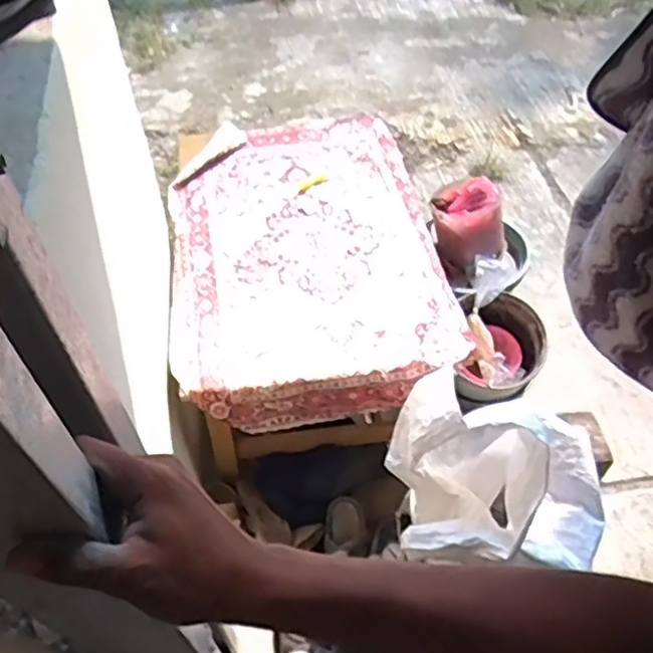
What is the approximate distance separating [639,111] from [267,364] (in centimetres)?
84.4

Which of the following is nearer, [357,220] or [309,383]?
[309,383]

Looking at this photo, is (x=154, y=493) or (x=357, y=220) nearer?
(x=154, y=493)

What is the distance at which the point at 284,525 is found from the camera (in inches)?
54.52

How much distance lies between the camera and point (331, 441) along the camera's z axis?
60.92 inches

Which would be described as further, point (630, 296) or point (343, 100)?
point (343, 100)

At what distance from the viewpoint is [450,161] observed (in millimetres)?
2456

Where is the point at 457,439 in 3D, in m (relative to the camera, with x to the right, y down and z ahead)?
(0.201, 0.173, 1.000)

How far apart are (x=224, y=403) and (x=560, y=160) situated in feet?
5.863

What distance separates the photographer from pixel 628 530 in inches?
58.12

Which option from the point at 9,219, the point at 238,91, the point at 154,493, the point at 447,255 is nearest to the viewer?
the point at 9,219

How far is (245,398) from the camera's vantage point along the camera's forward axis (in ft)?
3.933

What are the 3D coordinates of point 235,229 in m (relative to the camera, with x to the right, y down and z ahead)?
(-0.207, -0.221, 1.489)

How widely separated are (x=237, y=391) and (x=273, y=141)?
837mm

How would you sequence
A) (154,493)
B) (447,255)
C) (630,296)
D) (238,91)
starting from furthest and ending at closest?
(238,91), (447,255), (630,296), (154,493)

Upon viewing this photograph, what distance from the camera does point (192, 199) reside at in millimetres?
1561

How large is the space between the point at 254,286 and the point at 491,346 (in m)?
0.529

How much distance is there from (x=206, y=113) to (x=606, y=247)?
2501 millimetres

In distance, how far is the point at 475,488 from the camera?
3.842 ft

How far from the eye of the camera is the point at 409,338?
1255mm

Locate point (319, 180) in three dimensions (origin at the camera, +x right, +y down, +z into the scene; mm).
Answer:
(-16, -362, 1617)

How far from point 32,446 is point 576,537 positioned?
1.007 metres

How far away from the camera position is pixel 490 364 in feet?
4.524
